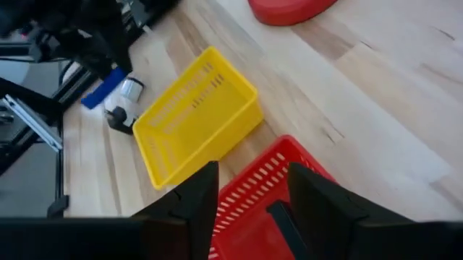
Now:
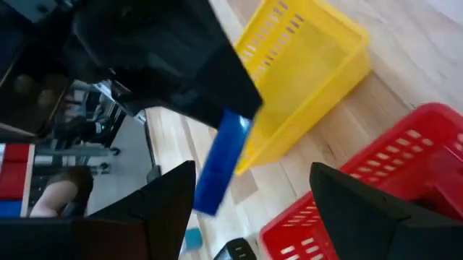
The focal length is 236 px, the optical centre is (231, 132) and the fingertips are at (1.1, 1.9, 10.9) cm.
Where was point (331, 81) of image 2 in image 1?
[235, 119]
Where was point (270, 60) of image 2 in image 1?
[196, 104]
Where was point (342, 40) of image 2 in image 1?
[246, 94]
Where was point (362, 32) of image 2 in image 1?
[255, 89]
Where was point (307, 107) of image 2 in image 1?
[217, 138]
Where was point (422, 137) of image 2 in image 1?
[285, 160]
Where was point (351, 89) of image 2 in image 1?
[250, 131]
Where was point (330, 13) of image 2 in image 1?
[238, 76]
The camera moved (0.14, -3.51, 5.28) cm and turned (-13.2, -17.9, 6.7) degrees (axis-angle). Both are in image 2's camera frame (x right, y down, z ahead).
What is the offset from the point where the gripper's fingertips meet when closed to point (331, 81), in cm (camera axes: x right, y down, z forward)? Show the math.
Same point in image 1: (235, 119)
Lens distortion: small
Corrected for the turn = (235, 119) rotated by (13.2, 17.9, -6.7) degrees = (308, 55)
Parallax in y = 55 − 81 = -26 px
Pixels from centre = 55 − 132 = -77 px
Depth = (focal length × move down − pixels from centre × move ahead) ÷ parallax = (236 × (-3.51) − (-77) × 5.28) ÷ (-26) = (-828.36 − (-406.56)) ÷ (-26) = -421.8 ÷ (-26) = 16.2 cm
Right of the camera = (x − centre x) × depth ÷ focal length = (331 − 231) × 16.2 ÷ 236 = 6.9 cm
Down from the camera = (y − centre y) × depth ÷ focal length = (81 − 132) × 16.2 ÷ 236 = -3.5 cm
Offset = (right, down, depth) − fingertips = (6.9, -3.5, 16.2) − (1.1, 1.9, 10.9) = (5.8, -5.4, 5.3) cm
Is that point where the fingertips would close? no
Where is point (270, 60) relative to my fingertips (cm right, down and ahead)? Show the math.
Same point in image 1: (196, 104)
Lens distortion: small
Corrected for the turn = (196, 104) rotated by (13.2, 17.9, -6.7) degrees = (264, 46)
Parallax in y = 46 − 60 = -14 px
Pixels from centre = 46 − 132 = -86 px
Depth = (focal length × move down − pixels from centre × move ahead) ÷ parallax = (236 × (-3.51) − (-86) × 5.28) ÷ (-14) = (-828.36 − (-454.08)) ÷ (-14) = -374.28 ÷ (-14) = 26.7 cm
Right of the camera = (x − centre x) × depth ÷ focal length = (270 − 231) × 26.7 ÷ 236 = 4.4 cm
Down from the camera = (y − centre y) × depth ÷ focal length = (60 − 132) × 26.7 ÷ 236 = -8.1 cm
Offset = (right, down, depth) − fingertips = (4.4, -8.1, 26.7) − (1.1, 1.9, 10.9) = (3.3, -10.0, 15.8) cm
Is that point where the fingertips would close? no
